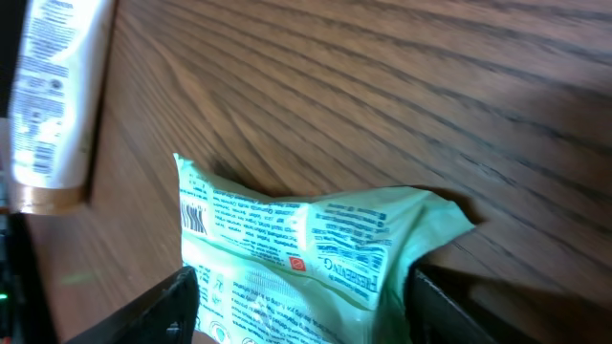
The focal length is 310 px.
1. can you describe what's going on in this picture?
a crinkled pale green packet with printed text and a barcode is lying on a surface with a wood grain, with dark gripper fingers on either side of it at the bottom. a whitish tube or bottle with writing on it is at the upper left, and the far left edge is dark and blurry.
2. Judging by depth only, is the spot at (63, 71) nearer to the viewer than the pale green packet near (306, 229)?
No
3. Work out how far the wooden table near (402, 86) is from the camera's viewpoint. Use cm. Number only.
10.1
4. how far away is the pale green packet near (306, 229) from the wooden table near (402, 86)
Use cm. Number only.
5.6
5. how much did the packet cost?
can't tell from the photo
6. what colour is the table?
the table is brown.
